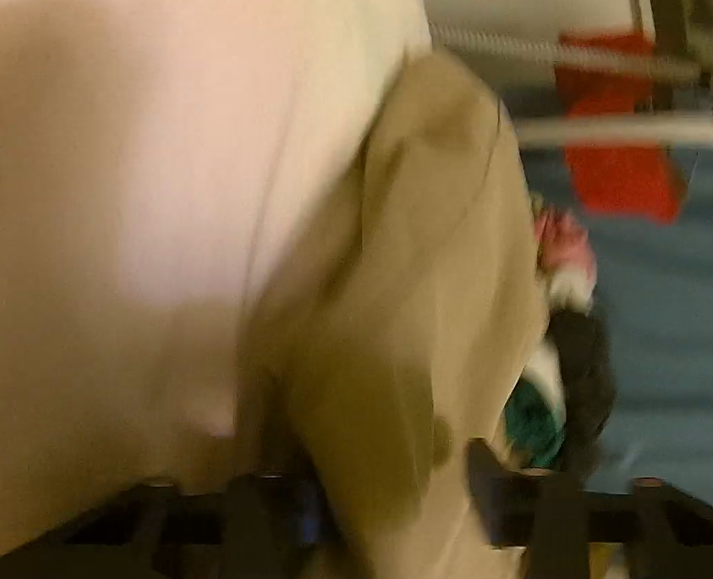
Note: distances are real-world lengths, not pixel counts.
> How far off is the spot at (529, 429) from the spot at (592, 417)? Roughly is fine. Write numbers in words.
fourteen centimetres
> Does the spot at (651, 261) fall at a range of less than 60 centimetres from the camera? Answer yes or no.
no
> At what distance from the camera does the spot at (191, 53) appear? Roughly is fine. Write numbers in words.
ten centimetres
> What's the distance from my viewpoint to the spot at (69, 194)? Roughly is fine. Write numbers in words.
eight centimetres
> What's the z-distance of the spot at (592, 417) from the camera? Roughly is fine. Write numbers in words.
ninety-seven centimetres
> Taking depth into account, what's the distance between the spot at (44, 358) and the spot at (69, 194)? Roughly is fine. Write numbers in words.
three centimetres
